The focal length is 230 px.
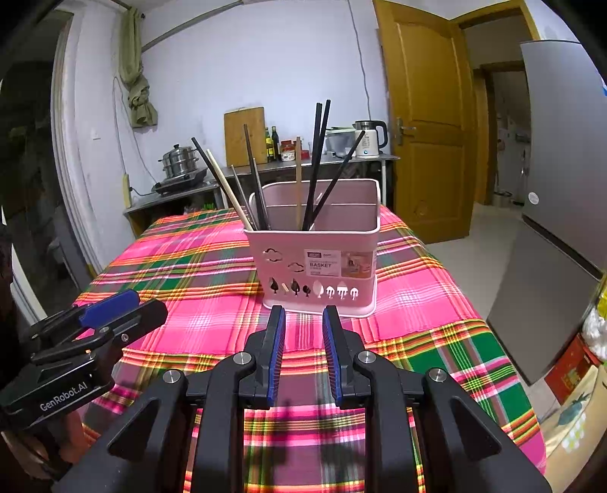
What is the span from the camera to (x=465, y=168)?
1424 millimetres

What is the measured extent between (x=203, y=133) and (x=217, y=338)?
1.735 m

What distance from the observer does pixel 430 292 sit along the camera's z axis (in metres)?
0.263

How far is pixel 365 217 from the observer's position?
0.813ft

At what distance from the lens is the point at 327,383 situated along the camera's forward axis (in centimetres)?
19.1

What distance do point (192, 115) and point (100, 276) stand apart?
1.530 metres

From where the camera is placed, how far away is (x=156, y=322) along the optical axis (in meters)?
0.123

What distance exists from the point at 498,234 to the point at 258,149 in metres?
2.358

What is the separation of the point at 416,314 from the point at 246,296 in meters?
0.225

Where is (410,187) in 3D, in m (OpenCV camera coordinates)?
(0.764, -0.471, 1.464)

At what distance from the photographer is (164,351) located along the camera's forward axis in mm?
236

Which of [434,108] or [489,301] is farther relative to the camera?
[434,108]

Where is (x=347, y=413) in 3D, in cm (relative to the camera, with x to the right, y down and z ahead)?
(3.9, 13.3, 16.0)

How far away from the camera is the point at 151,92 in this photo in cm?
123.3

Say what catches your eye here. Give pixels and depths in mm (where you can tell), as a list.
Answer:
- pink plastic utensil basket (318, 266): 245 mm
- plaid tablecloth (196, 280): 371 mm
- kettle (370, 138): 1209 mm
- grey fridge (562, 190)
- yellow door (424, 125): 1252 mm

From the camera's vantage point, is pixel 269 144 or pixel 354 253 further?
pixel 269 144

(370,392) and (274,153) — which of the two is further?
(274,153)

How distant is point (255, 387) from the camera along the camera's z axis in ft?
0.220
